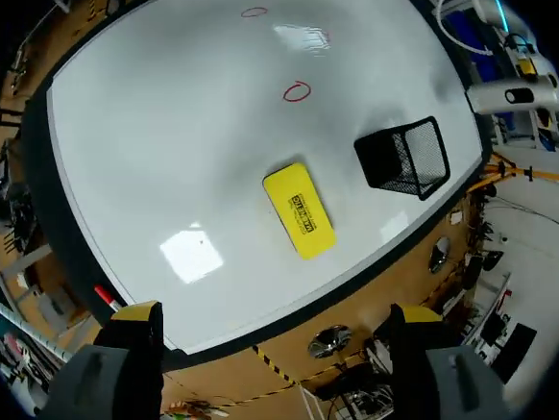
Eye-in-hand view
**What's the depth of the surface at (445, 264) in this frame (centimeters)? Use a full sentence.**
Relative to the camera, the surface at (445, 264) sits at a depth of 150.0 centimeters.

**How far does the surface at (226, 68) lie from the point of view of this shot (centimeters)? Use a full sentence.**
The range from the camera to the surface at (226, 68) is 20.4 centimeters.

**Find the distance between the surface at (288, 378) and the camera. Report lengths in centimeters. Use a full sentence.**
Measured from the camera, the surface at (288, 378) is 132.9 centimeters away.

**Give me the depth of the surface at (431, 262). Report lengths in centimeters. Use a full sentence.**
The surface at (431, 262) is at a depth of 142.0 centimeters.

